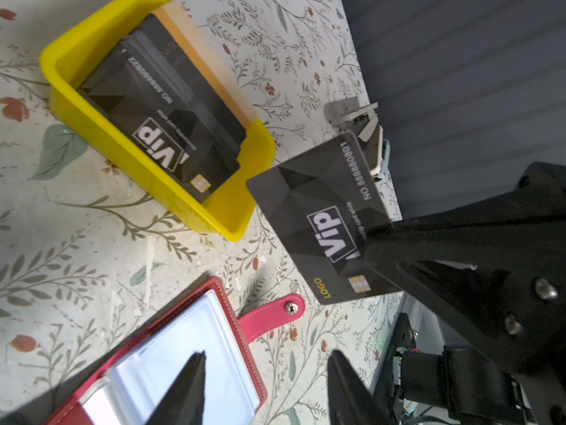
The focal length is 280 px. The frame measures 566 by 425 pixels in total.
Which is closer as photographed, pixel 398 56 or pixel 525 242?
pixel 525 242

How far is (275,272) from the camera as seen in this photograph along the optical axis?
0.267 m

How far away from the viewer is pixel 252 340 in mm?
227

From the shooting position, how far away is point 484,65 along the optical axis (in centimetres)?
51.0

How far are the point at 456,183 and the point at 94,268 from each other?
2.100 ft

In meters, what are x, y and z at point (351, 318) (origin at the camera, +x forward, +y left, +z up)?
(0.369, -0.086, -0.127)

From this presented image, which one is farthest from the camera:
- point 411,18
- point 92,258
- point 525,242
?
point 411,18

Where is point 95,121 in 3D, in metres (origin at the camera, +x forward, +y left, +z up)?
(0.121, 0.085, 0.039)

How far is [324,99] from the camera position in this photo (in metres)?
0.411

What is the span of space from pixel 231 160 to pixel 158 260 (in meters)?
0.076

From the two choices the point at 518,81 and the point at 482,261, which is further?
the point at 518,81

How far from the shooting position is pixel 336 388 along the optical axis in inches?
3.27

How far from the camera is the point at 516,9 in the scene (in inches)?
18.44

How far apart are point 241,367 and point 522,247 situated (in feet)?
0.590

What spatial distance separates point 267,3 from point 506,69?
0.430 metres

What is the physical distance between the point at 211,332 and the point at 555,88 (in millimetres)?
621

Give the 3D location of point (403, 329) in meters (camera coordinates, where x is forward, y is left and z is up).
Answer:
(0.483, -0.197, -0.180)

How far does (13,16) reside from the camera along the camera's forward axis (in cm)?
13.3

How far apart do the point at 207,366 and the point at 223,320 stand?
0.094 feet

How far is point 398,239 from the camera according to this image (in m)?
0.117

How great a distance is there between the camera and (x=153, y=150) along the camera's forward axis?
153 millimetres

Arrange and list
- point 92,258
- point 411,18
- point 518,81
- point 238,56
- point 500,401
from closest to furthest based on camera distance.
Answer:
point 92,258, point 238,56, point 500,401, point 518,81, point 411,18

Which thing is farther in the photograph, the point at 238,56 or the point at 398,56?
the point at 398,56
